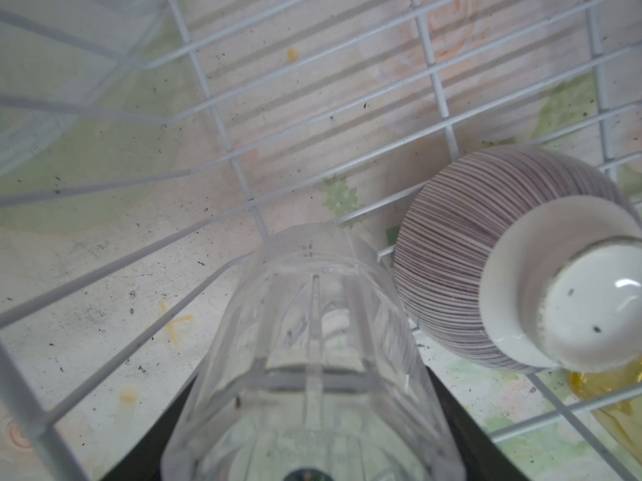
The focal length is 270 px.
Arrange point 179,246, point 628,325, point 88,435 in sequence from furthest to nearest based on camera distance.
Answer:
1. point 88,435
2. point 179,246
3. point 628,325

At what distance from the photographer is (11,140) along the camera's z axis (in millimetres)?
153

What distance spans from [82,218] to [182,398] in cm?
14.4

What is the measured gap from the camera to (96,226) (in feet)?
0.545

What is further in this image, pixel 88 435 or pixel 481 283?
pixel 88 435

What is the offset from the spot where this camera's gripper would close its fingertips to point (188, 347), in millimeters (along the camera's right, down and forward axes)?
(-89, 21, 92)

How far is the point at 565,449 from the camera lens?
0.222 m

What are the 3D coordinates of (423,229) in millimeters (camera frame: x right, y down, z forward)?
(49, -5, 131)

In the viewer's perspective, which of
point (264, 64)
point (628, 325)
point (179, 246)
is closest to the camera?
point (628, 325)

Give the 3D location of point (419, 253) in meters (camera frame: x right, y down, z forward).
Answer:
(0.047, 0.005, 0.132)

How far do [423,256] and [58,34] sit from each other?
0.225 m

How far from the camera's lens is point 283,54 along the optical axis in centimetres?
15.1

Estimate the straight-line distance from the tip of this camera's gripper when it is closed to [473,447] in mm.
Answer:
49

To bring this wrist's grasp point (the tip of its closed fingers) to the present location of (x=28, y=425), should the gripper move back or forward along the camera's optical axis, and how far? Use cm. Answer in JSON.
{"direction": "back", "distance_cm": 3.3}

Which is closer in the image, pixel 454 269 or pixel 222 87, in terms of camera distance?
pixel 454 269

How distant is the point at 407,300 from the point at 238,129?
0.133 m

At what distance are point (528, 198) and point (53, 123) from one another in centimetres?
24.7

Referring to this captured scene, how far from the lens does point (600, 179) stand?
0.370 ft

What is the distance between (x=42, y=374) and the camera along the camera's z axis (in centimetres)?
18.7

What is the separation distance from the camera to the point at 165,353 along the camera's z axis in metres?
0.187

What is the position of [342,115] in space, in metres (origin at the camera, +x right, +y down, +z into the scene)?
(0.012, -0.070, 0.159)

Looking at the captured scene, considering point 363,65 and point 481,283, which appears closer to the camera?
point 481,283

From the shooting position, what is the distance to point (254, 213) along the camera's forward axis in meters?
0.169

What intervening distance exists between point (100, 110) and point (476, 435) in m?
0.221

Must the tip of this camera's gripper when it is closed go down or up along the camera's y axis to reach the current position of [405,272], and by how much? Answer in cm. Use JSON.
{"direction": "up", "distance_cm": 3.2}

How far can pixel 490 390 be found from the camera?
208mm

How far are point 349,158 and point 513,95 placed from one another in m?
0.088
